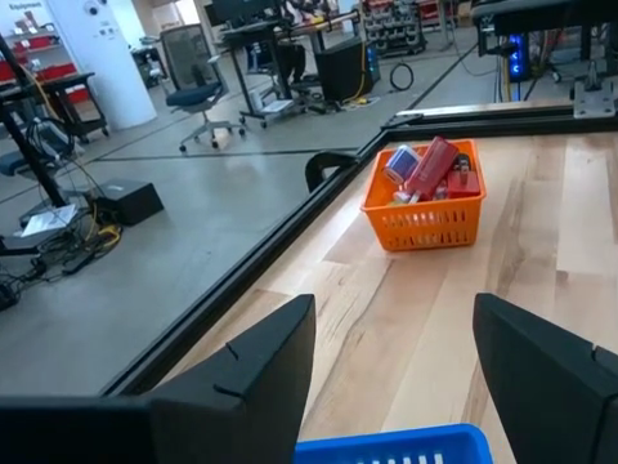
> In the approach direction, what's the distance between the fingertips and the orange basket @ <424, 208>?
265 millimetres.
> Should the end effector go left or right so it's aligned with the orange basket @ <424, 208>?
Right.
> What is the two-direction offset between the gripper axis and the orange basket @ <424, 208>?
Right by 47 millimetres, then down by 49 millimetres.
